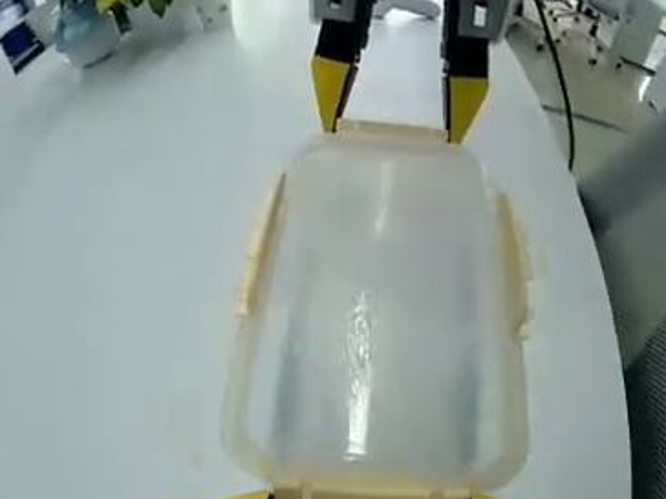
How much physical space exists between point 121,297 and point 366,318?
0.190 metres

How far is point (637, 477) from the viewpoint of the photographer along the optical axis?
17.7 centimetres

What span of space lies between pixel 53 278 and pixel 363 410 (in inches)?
11.47

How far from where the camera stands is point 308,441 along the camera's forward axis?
0.162 meters

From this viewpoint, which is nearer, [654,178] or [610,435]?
[610,435]

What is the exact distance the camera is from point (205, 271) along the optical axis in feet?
0.874

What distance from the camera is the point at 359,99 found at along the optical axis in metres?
0.387

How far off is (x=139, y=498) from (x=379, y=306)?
18.3cm

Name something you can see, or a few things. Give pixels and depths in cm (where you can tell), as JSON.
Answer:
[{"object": "white table", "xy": [68, 287], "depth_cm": 27.1}, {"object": "clear plastic food container", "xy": [379, 324]}]

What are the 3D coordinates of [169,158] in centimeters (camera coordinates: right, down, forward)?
(-16.1, -9.5, 35.2)

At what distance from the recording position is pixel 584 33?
2813mm

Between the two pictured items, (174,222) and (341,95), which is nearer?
(341,95)

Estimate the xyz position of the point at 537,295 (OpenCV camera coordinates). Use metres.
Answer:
(0.140, 0.028, 0.239)

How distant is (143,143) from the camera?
0.377m

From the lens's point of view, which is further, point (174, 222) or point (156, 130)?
point (156, 130)

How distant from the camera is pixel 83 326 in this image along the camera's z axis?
248 mm

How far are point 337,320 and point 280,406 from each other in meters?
0.051

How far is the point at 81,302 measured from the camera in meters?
0.261
